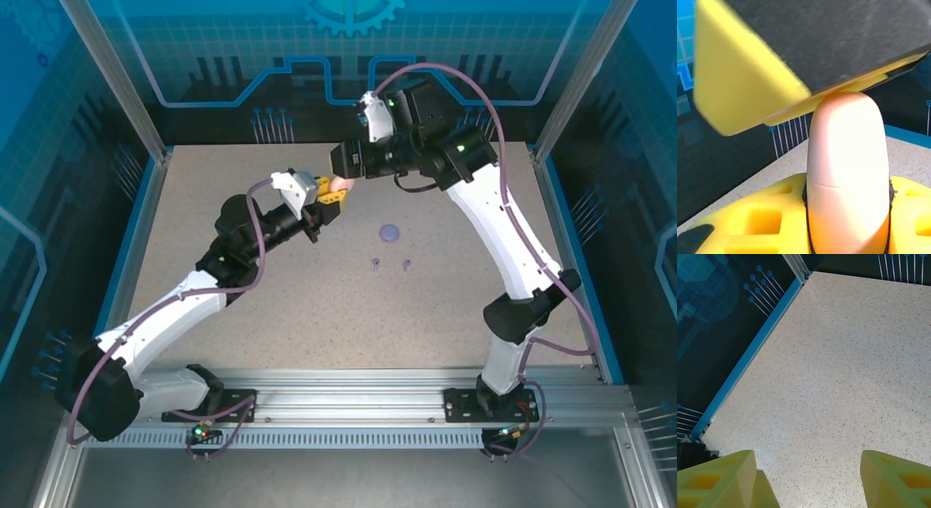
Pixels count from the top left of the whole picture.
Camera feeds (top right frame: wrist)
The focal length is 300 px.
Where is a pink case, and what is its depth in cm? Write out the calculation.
Location: (846, 177)
Edge pixels: (806, 181), (889, 181)
Size in pixels = 889 - 806 = 83 px
True size ~ 1.9 cm
Depth = focal length * true size / size in pixels = 300 * 1.9 / 83 = 6.9 cm
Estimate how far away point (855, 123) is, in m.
0.069
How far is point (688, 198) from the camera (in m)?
0.570
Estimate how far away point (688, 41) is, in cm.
52.7
